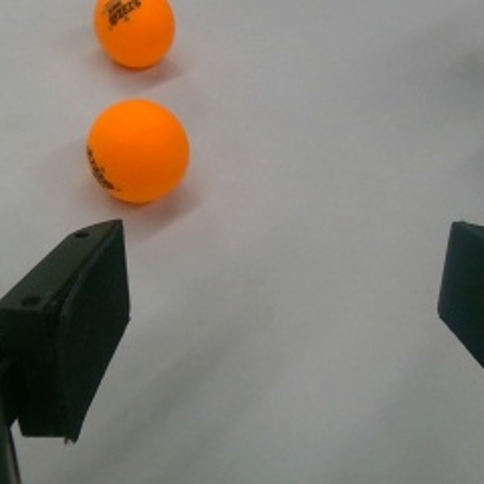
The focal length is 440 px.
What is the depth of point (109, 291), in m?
0.089
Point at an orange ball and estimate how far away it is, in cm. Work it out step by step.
Location: (134, 23)
Edges: (97, 34), (174, 34)
Size in the image = 174 − 97 = 77 px
True size ≈ 3.7 cm
Depth = focal length × true size / size in the image = 440 × 3.7 / 77 = 21.1 cm
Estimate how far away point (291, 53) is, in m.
0.270
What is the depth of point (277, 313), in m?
0.172
